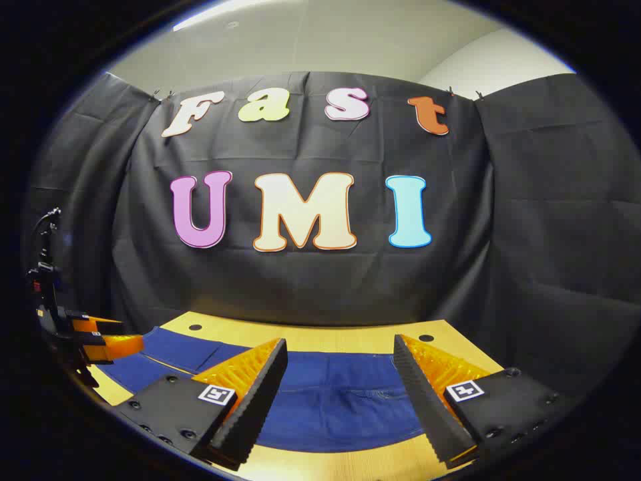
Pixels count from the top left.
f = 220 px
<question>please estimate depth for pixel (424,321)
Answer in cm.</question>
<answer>It's roughly 69.3 centimetres from the lens.</answer>
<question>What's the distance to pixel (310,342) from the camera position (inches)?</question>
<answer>Its depth is about 23.7 inches.</answer>
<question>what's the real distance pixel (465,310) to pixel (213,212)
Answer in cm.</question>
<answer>~107.6 centimetres</answer>
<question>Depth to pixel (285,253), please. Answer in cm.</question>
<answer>It's about 69.8 centimetres away.</answer>
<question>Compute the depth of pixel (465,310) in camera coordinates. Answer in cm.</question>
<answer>Roughly 70.1 centimetres from the viewpoint.</answer>
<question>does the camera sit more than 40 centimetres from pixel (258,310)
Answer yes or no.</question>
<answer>Yes</answer>
